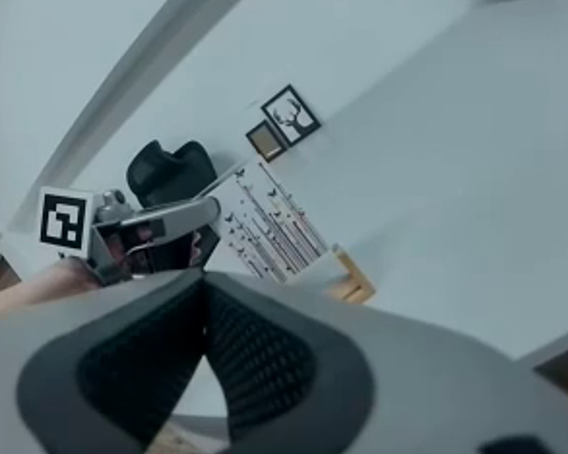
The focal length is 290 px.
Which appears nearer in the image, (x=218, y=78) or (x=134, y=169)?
(x=218, y=78)

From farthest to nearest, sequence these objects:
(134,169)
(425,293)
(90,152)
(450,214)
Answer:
(90,152), (134,169), (450,214), (425,293)

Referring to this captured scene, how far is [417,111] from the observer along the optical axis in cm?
56.1

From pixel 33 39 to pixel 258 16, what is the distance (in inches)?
43.91

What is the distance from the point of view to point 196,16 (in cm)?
87.7

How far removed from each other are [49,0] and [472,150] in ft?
5.144

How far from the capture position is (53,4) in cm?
76.4

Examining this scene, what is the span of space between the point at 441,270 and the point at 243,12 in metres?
1.021

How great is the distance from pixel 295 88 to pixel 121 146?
0.923 m

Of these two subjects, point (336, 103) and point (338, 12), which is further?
point (336, 103)

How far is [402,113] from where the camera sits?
2.013 ft

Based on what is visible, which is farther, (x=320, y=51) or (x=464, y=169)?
(x=320, y=51)

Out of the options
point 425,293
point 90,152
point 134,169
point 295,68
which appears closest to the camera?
point 425,293

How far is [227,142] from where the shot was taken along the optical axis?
1.164 m

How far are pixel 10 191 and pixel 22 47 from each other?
1.075 meters

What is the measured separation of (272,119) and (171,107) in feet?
1.493

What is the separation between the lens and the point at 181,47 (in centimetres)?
95.7

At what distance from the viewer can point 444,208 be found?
331mm

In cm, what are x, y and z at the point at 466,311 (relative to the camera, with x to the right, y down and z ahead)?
(14.2, 7.1, 23.0)

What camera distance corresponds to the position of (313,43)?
89.3 centimetres

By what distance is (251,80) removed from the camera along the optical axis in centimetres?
100.1

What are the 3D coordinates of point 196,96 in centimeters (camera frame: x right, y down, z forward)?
(-34.8, -52.3, 107.0)

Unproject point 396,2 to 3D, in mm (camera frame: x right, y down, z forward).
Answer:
(410, -691, 773)
